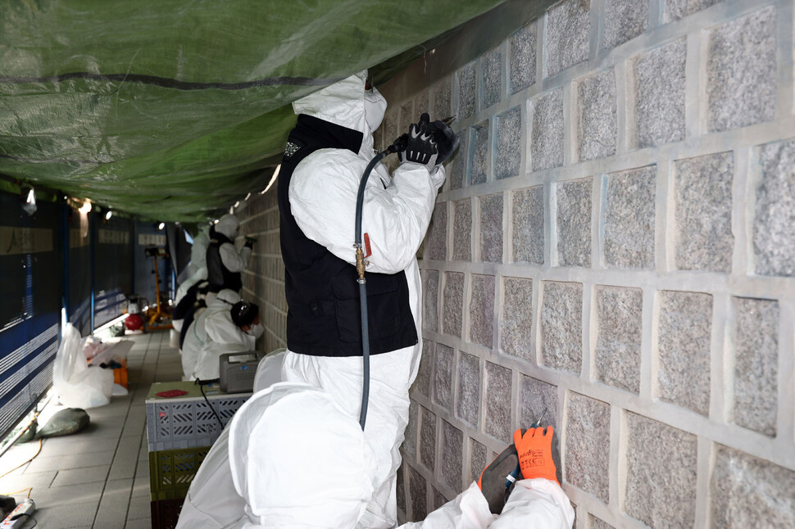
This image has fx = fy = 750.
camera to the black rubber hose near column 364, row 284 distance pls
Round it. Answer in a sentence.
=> From the lens, the black rubber hose near column 364, row 284 is about 6 ft away.
